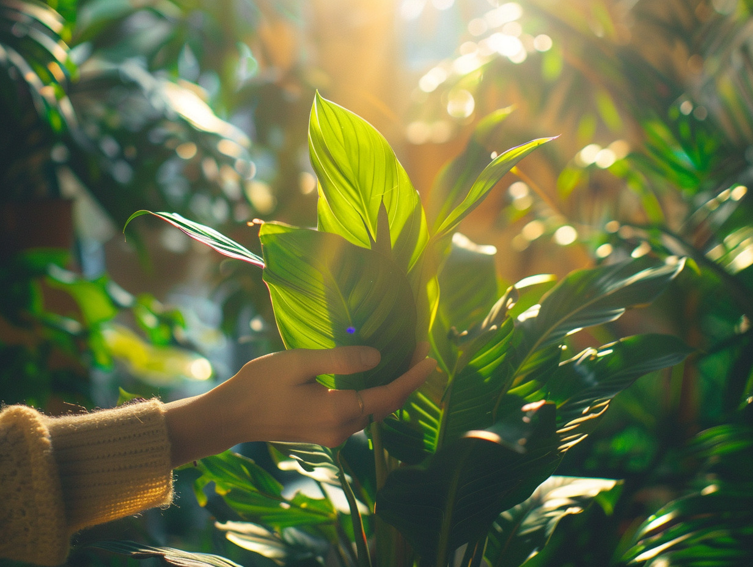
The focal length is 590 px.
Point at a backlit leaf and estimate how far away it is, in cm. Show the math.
Position in the image: (363, 183)
Opposite edges: (315, 99), (412, 264)
Size in pixels = sqrt((412 - 315)**2 + (264 - 99)**2) = 191 px
Real size ~ 12.9 cm
Distance from the camera = focal length * real size / size in pixels = 590 * 12.9 / 191 = 39.8 cm
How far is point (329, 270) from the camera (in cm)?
36.6
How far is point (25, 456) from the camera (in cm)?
41.4
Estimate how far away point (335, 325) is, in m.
0.395
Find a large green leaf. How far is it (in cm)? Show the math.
Position in the image: (581, 313)
Opposite edges: (494, 410), (673, 256)
Size in pixels = sqrt((673 - 494)**2 + (410 - 256)**2) = 236 px
Real size ~ 18.5 cm
Distance from the camera = focal length * real size / size in pixels = 590 * 18.5 / 236 = 46.2 cm
